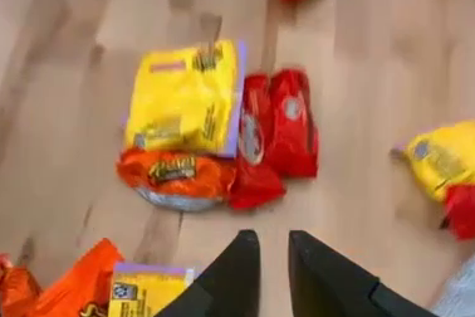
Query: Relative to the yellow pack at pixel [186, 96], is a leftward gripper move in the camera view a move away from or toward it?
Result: toward
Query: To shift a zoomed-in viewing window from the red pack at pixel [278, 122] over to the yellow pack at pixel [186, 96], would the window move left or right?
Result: left
